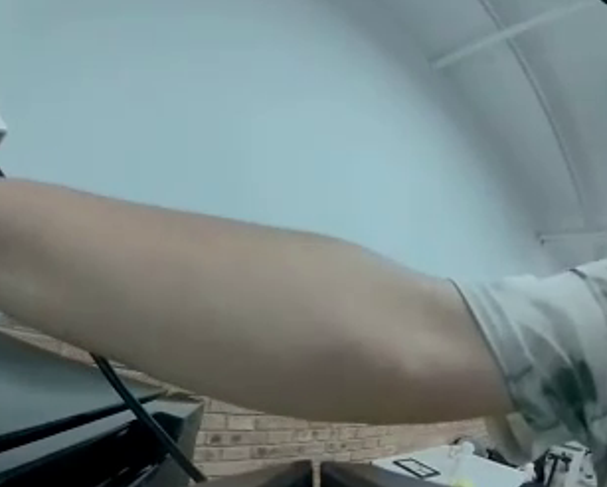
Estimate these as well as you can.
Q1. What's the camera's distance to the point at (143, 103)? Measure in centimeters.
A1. The depth is 80.7 cm.

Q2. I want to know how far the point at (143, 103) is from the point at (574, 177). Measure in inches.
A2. Approximately 123.9 in.

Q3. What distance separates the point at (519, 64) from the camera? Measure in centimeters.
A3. I'd say 155.8 cm.

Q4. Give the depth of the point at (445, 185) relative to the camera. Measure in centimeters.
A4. 165.9 cm, roughly.

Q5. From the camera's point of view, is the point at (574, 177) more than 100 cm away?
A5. yes

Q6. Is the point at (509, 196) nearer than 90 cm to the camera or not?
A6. no

